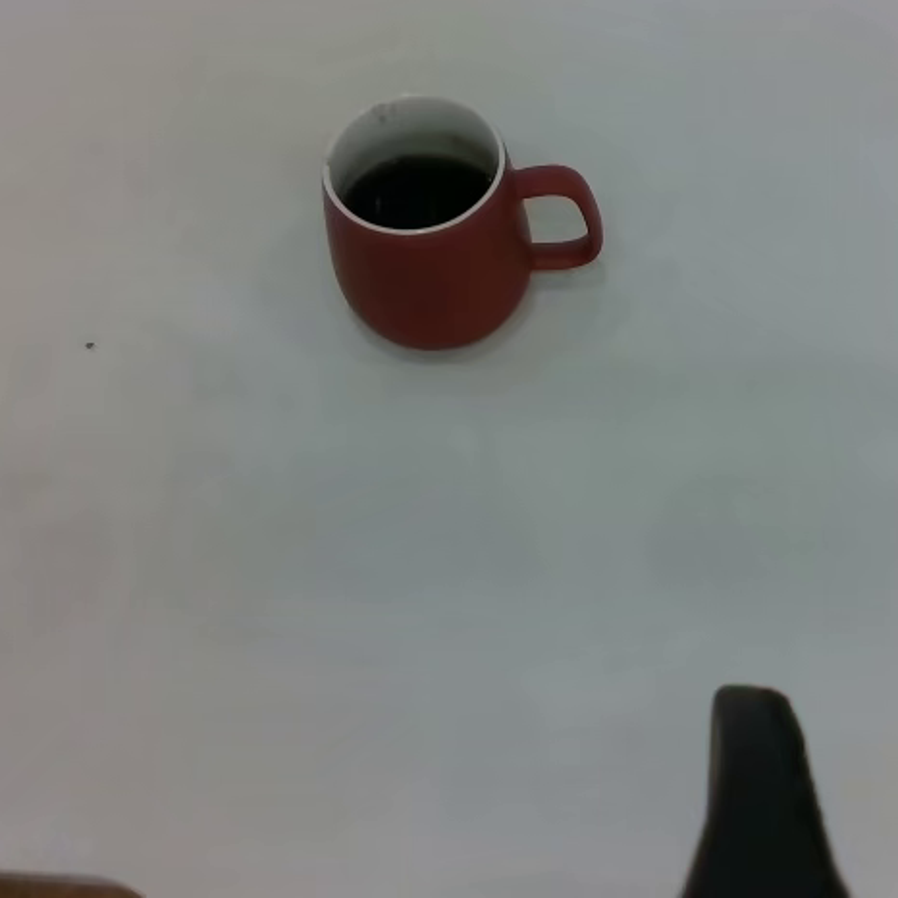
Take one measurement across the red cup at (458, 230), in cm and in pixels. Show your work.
True size ≈ 11.1 cm
Endpoints: (372, 109), (514, 308)
Size in the image = √((514 − 372)² + (308 − 109)²) = 244 px
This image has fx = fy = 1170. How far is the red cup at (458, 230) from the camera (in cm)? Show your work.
Distance = focal length × true size / size in the image = 1170 × 11.1 / 244 = 53.2 cm
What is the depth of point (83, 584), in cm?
51.7
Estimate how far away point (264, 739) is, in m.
0.482
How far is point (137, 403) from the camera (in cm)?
56.2
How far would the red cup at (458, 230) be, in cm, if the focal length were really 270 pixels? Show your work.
Distance = focal length × true size / size in the image = 270 × 11.1 / 244 = 12.3 cm
